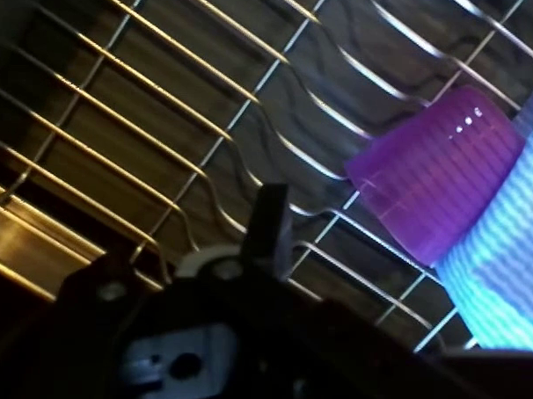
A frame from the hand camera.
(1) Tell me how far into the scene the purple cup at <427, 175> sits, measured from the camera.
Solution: 33.7 cm
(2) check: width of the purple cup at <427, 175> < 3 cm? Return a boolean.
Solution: false
